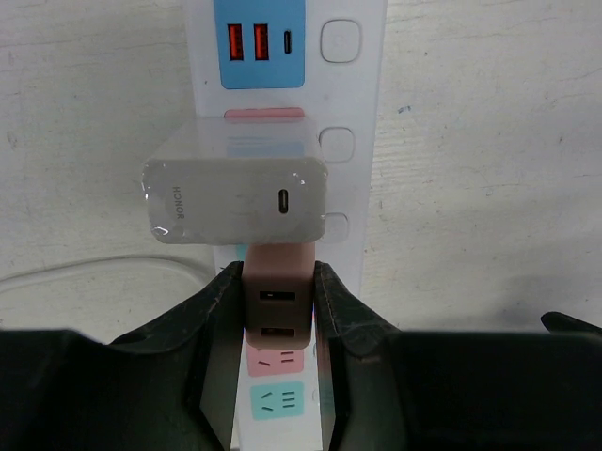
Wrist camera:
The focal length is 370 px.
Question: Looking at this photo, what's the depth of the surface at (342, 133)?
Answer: 16.1 centimeters

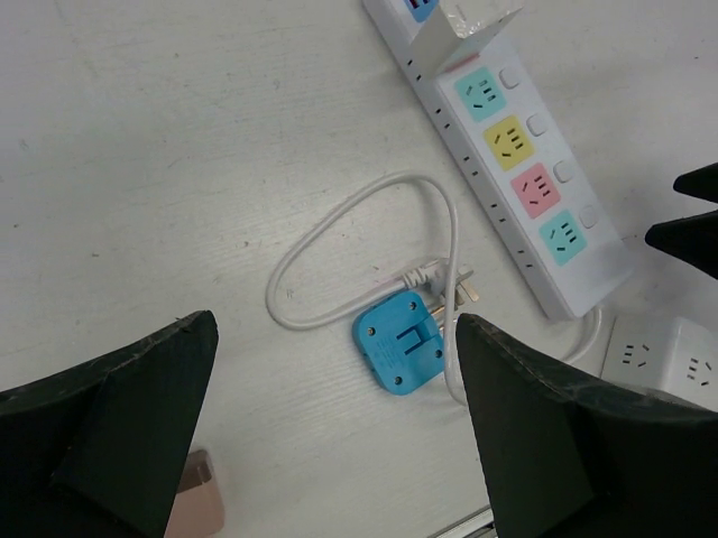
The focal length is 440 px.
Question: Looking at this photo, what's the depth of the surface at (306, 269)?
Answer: 31.3 centimeters

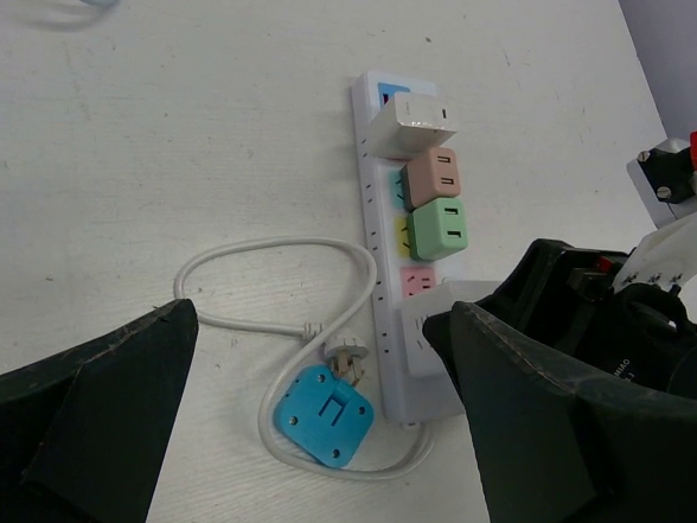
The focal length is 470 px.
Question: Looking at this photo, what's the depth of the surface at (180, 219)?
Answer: 33.9 centimeters

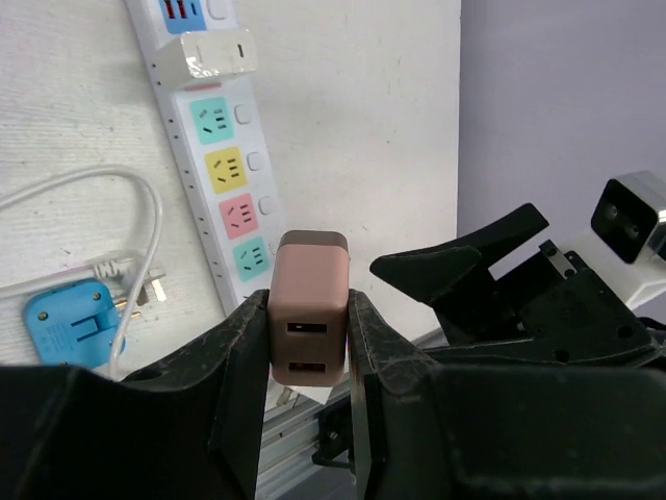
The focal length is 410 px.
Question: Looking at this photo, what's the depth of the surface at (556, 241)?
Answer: 63.2 centimeters

